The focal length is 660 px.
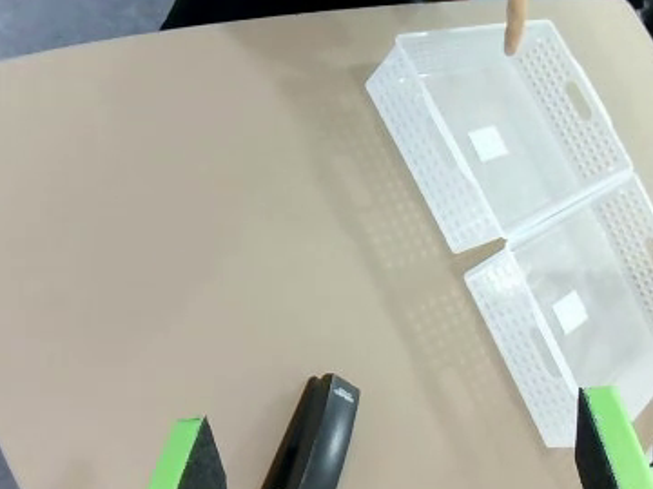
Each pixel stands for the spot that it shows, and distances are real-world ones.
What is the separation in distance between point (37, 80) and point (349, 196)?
11.19 inches

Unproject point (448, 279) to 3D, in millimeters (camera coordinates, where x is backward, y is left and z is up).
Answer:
(-611, -115, -33)

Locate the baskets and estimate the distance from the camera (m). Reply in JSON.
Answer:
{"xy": [430, 142], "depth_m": 0.593}

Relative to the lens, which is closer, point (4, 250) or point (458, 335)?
point (4, 250)

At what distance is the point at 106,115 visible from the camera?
489 millimetres

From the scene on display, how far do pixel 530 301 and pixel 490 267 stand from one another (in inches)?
1.99

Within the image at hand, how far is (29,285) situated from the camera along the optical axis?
16.39 inches

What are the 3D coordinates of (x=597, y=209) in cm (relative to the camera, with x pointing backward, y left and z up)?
(-77.1, -33.7, 4.3)

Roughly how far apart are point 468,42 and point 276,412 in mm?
438

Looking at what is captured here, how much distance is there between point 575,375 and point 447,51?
1.211 ft

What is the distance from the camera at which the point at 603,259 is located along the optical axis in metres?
0.75

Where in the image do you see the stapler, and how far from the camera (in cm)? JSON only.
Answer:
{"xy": [309, 450], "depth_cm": 42.8}

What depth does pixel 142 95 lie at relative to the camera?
51.1cm

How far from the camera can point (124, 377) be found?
42.9 centimetres

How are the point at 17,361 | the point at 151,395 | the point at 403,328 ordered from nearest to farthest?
the point at 17,361 → the point at 151,395 → the point at 403,328

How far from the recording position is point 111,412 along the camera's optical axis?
1.366ft

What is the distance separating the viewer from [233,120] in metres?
0.55

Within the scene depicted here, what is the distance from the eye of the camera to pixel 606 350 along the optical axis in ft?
2.29

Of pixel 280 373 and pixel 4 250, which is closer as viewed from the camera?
pixel 4 250
